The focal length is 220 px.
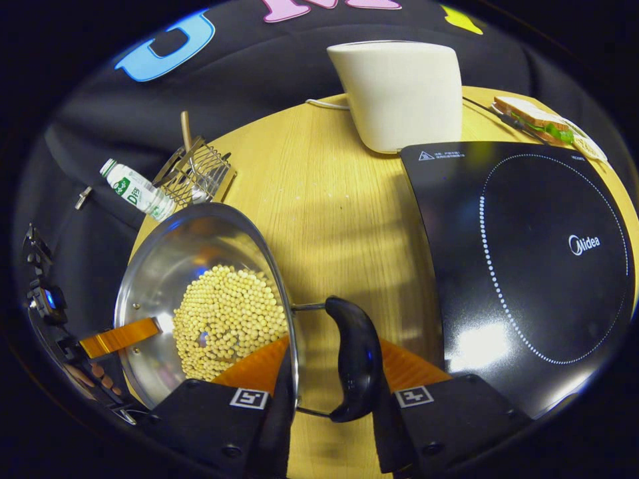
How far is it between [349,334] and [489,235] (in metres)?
0.113

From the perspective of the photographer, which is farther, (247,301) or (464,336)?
(247,301)

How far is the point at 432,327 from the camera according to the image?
13.9cm

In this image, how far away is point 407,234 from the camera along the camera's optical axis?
18.8cm

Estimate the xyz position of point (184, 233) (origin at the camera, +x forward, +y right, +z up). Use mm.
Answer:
(205, -150, 8)

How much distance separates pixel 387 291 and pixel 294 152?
27.8cm

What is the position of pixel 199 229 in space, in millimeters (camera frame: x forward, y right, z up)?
(198, -125, 13)

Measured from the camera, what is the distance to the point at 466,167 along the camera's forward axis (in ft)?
0.453

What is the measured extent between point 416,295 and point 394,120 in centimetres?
19.5

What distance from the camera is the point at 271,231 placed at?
0.817ft

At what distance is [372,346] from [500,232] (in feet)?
0.380

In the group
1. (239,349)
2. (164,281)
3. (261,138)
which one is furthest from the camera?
(261,138)

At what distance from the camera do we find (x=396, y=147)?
21.5 cm

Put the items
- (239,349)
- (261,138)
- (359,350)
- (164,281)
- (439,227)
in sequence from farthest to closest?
(261,138) > (164,281) > (239,349) > (439,227) > (359,350)

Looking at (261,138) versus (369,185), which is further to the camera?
(261,138)

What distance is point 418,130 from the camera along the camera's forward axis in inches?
7.33

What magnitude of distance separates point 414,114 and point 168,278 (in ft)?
1.177

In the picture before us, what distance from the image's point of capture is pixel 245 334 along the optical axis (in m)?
0.179

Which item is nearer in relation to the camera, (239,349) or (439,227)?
(439,227)

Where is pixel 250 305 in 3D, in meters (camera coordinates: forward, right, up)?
(0.192, -0.067, -0.071)

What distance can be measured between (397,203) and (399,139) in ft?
0.279

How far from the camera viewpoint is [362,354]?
0.086 meters

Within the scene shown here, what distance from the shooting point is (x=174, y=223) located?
19.7cm
